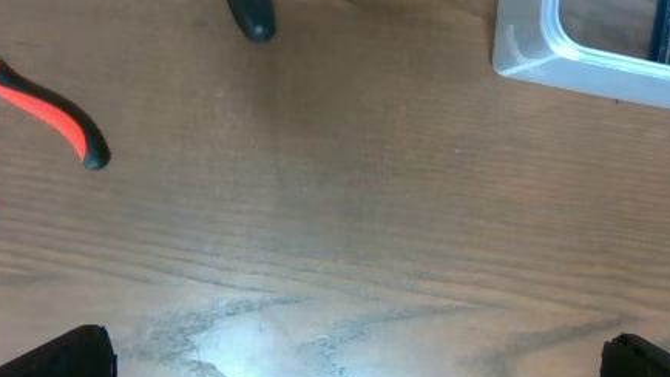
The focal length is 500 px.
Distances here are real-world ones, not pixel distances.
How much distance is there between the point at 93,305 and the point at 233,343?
0.279 ft

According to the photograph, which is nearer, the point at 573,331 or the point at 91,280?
the point at 91,280

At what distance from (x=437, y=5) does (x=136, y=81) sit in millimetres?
191

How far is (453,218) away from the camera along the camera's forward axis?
0.317m

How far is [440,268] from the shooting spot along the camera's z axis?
31.6 centimetres

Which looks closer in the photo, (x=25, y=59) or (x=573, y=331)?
(x=25, y=59)

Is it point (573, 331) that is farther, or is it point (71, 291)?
point (573, 331)

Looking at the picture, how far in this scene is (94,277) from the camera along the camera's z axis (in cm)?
30.2

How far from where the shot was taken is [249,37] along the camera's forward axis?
30.0 cm

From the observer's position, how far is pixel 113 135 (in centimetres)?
30.2

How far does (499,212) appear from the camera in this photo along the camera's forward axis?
1.046ft

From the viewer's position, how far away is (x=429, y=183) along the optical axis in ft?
1.035

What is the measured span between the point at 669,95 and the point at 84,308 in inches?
14.28

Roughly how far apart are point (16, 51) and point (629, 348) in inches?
13.24

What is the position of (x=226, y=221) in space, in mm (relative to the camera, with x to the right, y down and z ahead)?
(-65, 20, 307)

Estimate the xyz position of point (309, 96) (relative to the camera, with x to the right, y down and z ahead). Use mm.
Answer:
(-15, -57, 310)

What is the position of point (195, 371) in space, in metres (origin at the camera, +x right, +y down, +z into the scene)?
(-0.083, 0.110, 0.306)

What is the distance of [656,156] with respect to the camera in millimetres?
326

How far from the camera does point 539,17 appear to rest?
0.222 m

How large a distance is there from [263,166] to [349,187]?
0.054 metres

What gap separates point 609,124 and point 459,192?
113 mm
